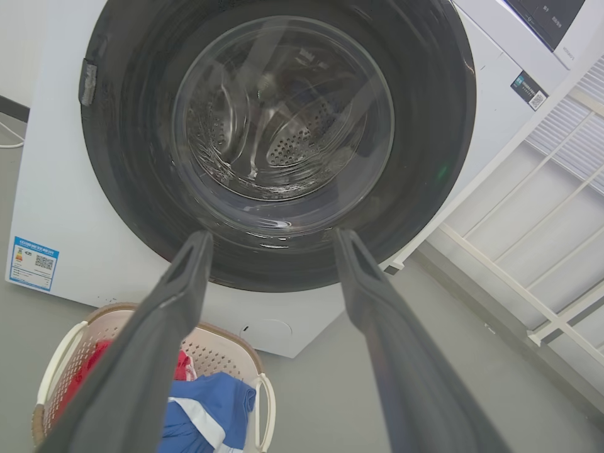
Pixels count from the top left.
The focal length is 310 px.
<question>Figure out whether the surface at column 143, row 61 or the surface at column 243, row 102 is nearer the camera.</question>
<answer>surface at column 143, row 61</answer>
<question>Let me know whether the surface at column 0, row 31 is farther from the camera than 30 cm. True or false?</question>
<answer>True</answer>
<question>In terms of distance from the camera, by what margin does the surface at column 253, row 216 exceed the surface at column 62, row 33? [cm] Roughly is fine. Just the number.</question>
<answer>20</answer>
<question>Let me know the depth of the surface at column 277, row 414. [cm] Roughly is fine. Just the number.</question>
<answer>65</answer>
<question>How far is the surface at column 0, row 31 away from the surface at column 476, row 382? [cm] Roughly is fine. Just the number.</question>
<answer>189</answer>
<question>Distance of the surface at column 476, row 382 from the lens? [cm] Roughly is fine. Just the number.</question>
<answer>118</answer>
